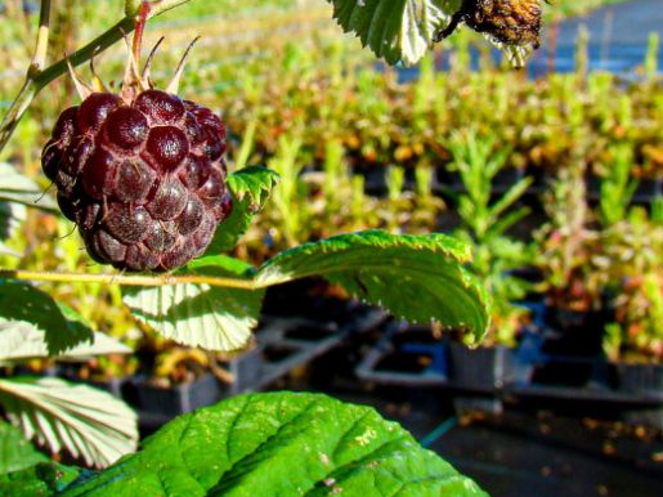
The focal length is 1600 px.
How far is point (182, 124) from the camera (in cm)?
17.3
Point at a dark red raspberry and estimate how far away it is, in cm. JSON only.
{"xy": [140, 177], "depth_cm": 16.9}
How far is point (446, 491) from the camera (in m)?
0.184
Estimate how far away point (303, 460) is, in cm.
18.4
